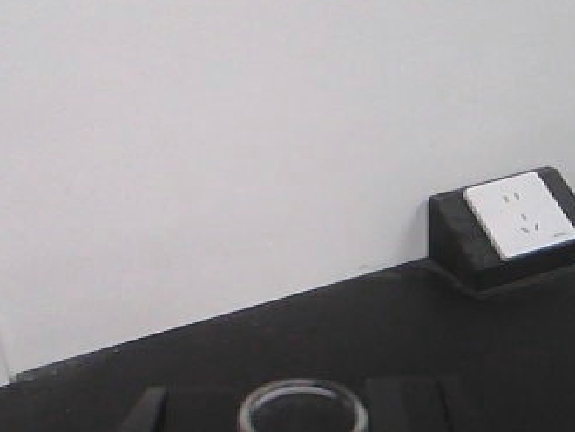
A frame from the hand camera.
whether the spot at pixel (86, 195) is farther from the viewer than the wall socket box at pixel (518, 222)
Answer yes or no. No
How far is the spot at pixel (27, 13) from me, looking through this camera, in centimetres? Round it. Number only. 64
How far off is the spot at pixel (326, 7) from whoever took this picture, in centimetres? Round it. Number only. 74
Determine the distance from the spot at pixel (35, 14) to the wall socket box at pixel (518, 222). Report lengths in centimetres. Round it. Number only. 47
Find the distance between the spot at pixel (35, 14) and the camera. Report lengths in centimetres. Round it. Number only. 65
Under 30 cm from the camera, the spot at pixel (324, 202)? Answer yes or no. No
